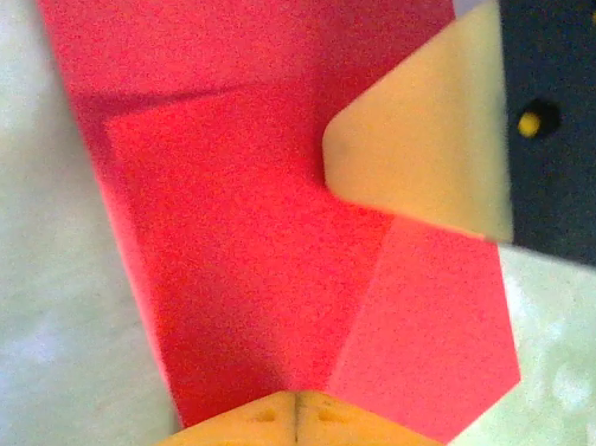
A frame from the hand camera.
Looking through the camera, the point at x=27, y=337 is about 6.9 cm away.
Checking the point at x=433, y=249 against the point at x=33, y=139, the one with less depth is the point at x=33, y=139.
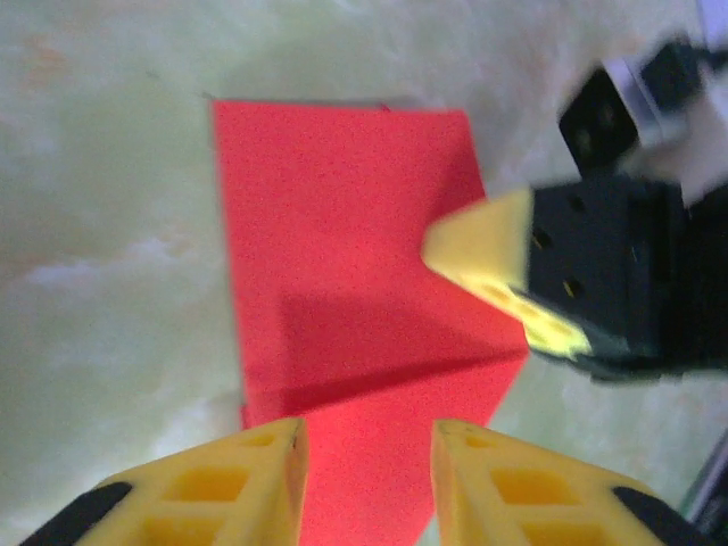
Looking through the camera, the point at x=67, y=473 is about 11.4 cm away.
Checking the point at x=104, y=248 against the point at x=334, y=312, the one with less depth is the point at x=104, y=248.
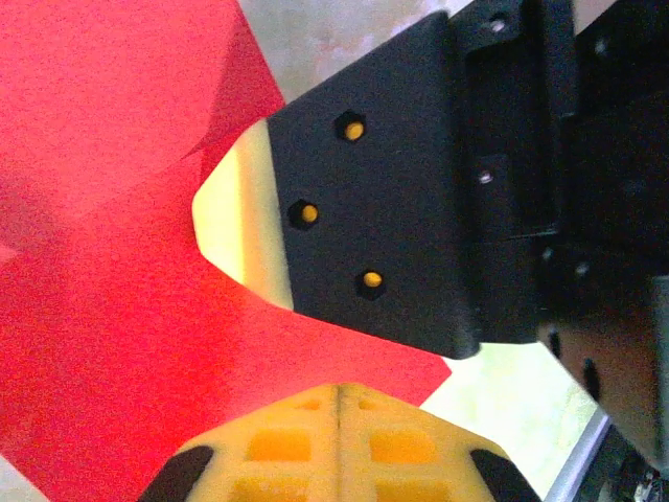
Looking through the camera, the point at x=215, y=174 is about 8.7 cm away.
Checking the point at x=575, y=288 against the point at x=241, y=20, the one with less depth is the point at x=575, y=288.
